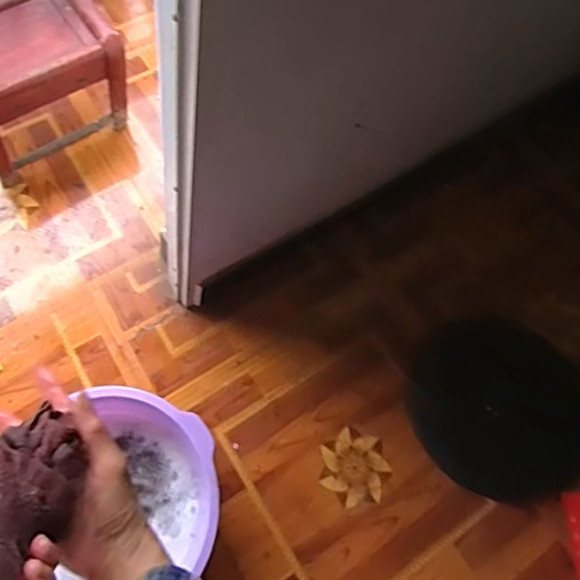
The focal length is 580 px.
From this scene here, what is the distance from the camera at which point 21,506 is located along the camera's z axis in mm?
368

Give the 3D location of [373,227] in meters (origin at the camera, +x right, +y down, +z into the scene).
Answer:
(0.203, -0.166, 1.502)

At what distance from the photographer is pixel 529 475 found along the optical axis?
4.559 ft

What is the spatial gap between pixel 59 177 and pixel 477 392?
1.140m

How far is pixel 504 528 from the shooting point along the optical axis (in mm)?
1368

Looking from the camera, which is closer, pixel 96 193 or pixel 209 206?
pixel 209 206

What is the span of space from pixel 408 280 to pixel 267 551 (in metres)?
0.718

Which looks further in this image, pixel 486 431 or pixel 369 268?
pixel 369 268

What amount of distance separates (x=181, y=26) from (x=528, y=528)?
1274 mm

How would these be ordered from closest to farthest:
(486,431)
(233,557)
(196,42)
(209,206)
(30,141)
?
(196,42) → (209,206) → (233,557) → (486,431) → (30,141)

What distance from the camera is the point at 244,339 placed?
54.54 inches

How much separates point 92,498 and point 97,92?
1375mm

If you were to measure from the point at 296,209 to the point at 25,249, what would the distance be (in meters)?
0.686

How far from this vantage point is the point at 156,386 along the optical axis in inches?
52.38

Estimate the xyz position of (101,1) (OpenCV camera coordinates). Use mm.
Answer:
(-632, -968, 1780)

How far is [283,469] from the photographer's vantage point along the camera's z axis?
131.0 cm

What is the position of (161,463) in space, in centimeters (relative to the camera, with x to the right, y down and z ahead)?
(-25.8, 33.2, 117.3)

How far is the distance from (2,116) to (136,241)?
0.426 metres

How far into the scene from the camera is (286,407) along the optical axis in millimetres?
1358

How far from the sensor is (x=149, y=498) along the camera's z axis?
1.149m

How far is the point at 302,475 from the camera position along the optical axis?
1314mm

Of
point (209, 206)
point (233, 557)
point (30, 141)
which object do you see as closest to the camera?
point (209, 206)
